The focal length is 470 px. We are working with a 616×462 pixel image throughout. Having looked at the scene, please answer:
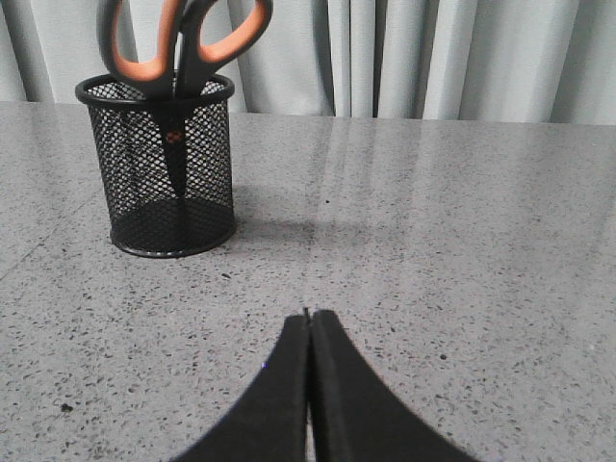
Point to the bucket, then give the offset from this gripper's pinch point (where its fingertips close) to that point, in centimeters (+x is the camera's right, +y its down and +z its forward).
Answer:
(168, 173), offset (-8.1, -5.8, 14.8)

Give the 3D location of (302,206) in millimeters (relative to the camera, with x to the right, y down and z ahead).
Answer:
(-7, -11, 358)

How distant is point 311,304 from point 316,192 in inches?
5.76

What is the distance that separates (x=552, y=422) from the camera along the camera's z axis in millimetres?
189

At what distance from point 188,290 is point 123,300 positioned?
3.3cm

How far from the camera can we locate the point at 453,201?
0.371 metres

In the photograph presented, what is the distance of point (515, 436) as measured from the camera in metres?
0.183

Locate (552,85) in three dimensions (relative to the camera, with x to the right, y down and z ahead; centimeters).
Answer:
(28.9, -16.3, 56.9)

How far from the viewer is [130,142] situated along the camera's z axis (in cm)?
25.4

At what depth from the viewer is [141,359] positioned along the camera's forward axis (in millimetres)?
213

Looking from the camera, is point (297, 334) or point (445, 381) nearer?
point (297, 334)

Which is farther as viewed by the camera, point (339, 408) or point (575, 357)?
point (575, 357)

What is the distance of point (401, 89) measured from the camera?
0.586 meters

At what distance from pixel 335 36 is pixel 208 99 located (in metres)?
0.352

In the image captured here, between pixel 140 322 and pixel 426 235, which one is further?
pixel 426 235

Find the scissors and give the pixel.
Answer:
(183, 48)

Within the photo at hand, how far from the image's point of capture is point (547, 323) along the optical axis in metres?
0.242

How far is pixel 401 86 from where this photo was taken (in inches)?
23.01

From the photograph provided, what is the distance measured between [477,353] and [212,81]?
22.7 cm
